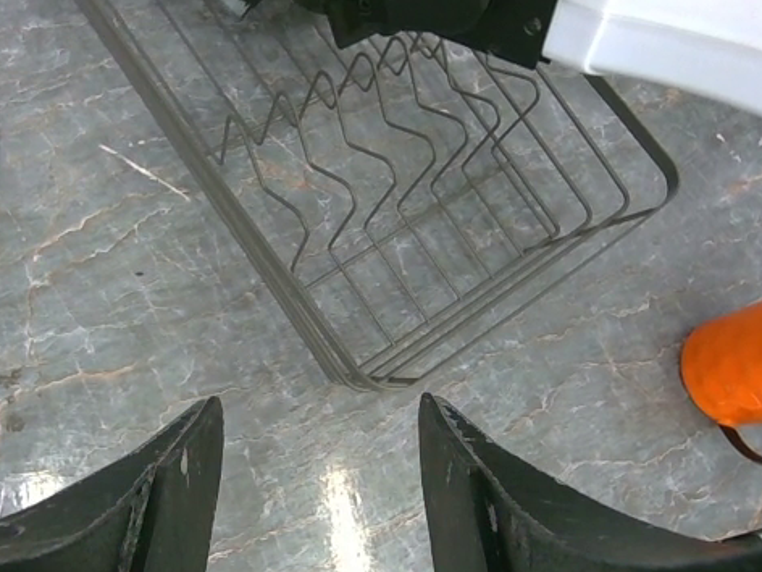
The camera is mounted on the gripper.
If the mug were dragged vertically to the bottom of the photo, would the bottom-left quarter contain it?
no
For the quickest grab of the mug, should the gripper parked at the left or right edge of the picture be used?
right
